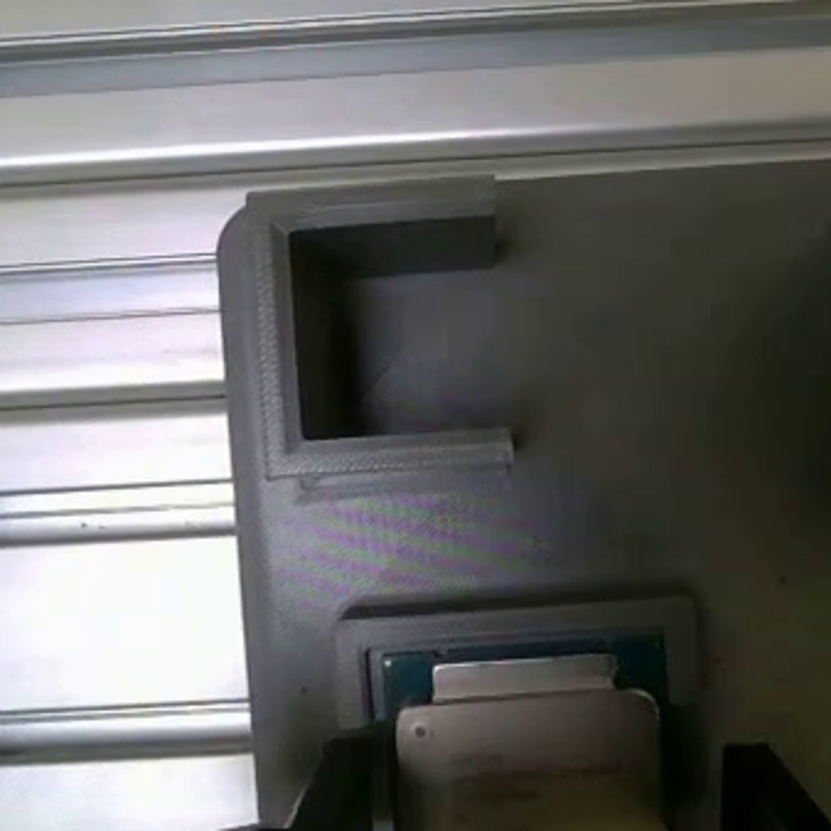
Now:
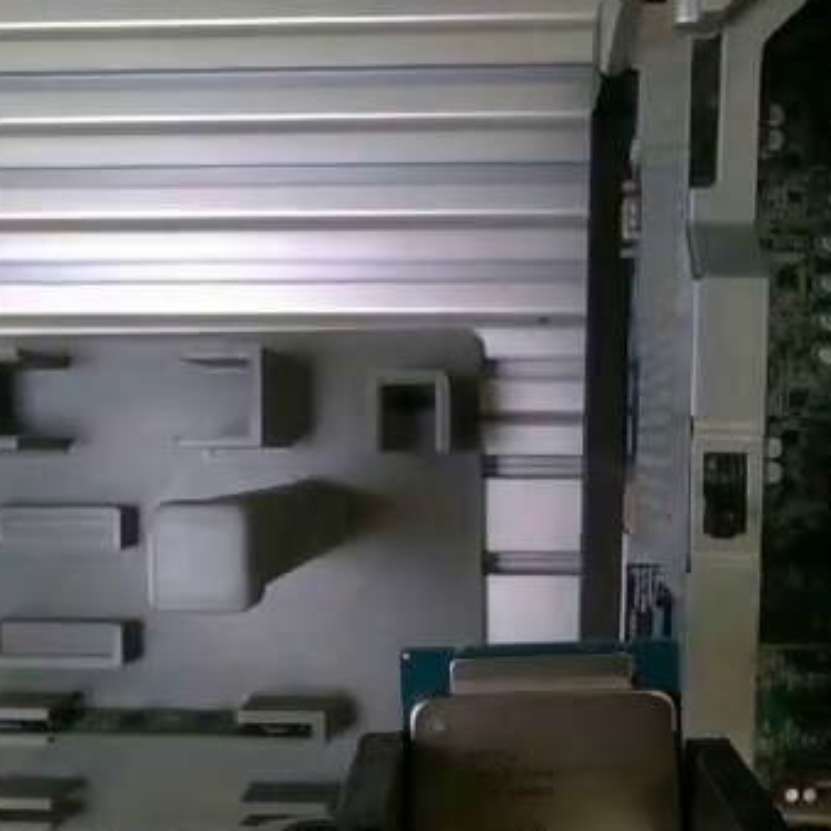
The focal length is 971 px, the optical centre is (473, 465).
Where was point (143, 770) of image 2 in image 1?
out of view
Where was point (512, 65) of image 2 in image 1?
out of view
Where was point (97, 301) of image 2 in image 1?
[531, 111]
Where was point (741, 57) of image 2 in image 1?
out of view
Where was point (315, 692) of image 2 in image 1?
out of view
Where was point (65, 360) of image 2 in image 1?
[481, 245]
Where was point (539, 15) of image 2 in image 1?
out of view
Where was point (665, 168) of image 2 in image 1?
out of view
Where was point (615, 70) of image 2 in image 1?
out of view
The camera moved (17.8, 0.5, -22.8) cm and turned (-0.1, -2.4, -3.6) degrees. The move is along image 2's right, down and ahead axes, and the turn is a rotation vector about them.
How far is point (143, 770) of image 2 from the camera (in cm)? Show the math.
Match in image 1: out of view, so can't triangulate
Depth ≈ 39.7 cm
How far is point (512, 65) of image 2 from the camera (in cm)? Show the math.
Match in image 1: out of view, so can't triangulate
Depth ≈ 38.7 cm
